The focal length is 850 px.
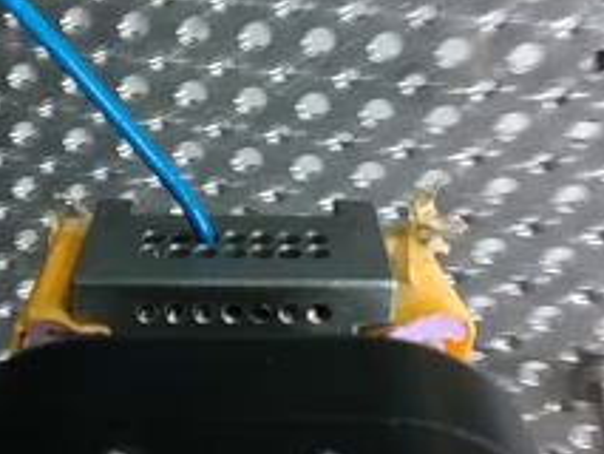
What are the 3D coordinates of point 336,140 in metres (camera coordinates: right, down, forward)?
(0.011, -0.028, 0.272)

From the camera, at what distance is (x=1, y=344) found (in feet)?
1.066

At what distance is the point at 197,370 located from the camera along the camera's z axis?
0.083 meters

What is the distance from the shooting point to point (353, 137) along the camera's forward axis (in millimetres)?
270

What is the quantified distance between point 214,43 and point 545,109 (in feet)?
0.336

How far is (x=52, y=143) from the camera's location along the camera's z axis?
11.39 inches

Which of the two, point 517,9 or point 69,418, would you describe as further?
point 517,9

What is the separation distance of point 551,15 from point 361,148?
67 millimetres

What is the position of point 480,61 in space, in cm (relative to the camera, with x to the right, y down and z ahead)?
(5.2, -4.9, 25.5)

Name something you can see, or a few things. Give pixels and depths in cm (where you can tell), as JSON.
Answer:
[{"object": "grey connector", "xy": [233, 256], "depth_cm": 11.7}, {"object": "blue cable", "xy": [43, 32]}]

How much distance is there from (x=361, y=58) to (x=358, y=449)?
0.198 m

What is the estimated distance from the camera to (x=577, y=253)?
0.271 m

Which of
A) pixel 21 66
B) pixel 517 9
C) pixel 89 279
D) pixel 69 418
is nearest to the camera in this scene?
pixel 69 418

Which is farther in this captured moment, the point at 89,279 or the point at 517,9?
the point at 517,9

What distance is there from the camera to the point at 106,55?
0.273m

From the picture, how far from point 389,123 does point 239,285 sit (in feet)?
0.533

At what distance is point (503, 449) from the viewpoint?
0.079 meters

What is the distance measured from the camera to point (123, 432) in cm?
7.6
